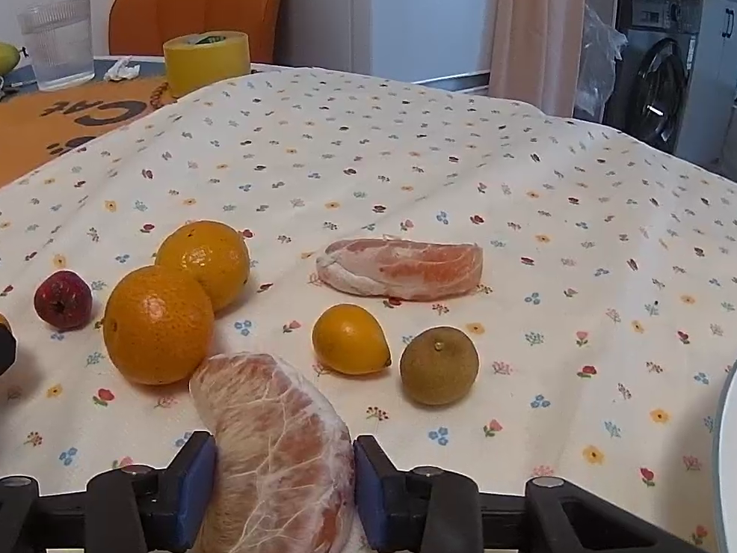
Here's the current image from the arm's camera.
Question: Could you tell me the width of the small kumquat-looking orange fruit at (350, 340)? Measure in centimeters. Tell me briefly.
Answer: Maybe 2.5 centimetres.

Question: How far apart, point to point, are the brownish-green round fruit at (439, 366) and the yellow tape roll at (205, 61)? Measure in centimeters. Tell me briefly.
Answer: Close to 38.8 centimetres.

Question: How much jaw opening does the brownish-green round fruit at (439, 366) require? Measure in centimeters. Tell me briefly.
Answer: Around 2.7 centimetres, I'd say.

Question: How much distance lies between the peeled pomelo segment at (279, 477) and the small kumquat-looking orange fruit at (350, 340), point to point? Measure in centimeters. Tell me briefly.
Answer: Roughly 7.6 centimetres in a straight line.

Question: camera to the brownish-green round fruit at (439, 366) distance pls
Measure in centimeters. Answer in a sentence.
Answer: The depth is 17.7 centimetres.

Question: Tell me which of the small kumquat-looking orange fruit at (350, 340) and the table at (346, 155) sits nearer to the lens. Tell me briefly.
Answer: The small kumquat-looking orange fruit.

